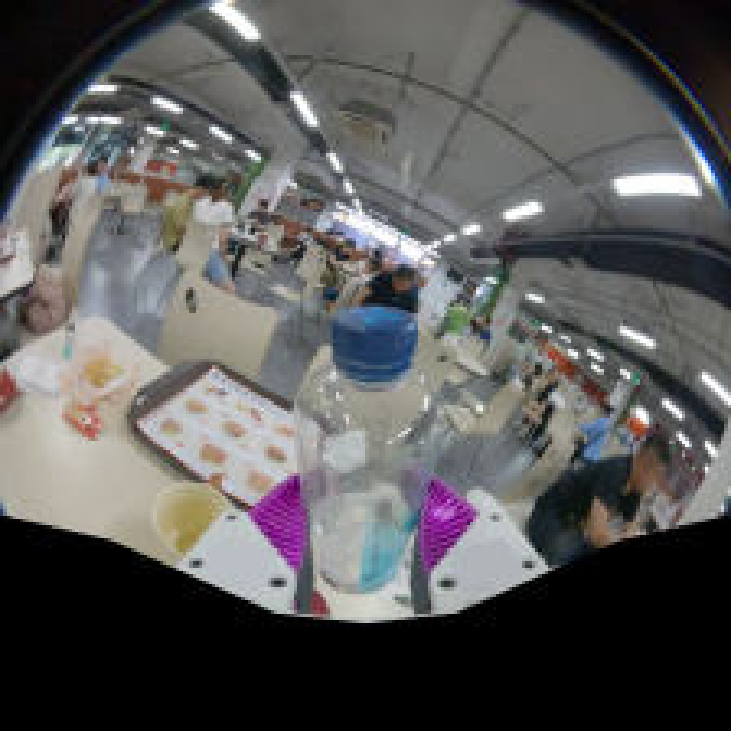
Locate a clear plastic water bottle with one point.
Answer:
(363, 458)

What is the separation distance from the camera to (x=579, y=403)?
15.768 feet

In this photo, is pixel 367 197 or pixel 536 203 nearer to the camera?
pixel 536 203

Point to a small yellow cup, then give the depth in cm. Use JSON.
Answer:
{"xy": [187, 517], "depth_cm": 24.1}

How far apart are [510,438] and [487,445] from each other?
93.7 centimetres

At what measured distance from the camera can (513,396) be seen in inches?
69.72

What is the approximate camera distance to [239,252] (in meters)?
2.71

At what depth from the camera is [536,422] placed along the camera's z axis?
3.59 metres

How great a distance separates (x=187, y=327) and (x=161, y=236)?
2268 mm

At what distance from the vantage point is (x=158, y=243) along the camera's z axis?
6.715 ft

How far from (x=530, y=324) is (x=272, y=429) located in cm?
785.4

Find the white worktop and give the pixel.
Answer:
(99, 458)

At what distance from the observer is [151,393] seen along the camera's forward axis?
37.9 cm

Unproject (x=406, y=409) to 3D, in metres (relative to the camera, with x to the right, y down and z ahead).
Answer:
(0.012, 0.014, 0.087)

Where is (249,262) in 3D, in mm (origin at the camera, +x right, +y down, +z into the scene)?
(-1412, -1216, 3068)

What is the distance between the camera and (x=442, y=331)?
2435 millimetres

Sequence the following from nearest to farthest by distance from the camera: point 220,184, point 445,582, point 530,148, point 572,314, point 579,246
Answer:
point 445,582
point 220,184
point 530,148
point 579,246
point 572,314

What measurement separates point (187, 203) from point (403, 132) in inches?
139.98

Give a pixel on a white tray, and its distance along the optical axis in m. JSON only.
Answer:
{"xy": [220, 425], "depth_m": 0.442}

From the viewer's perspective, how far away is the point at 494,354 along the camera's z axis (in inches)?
249.20

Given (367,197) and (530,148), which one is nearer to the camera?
(530,148)
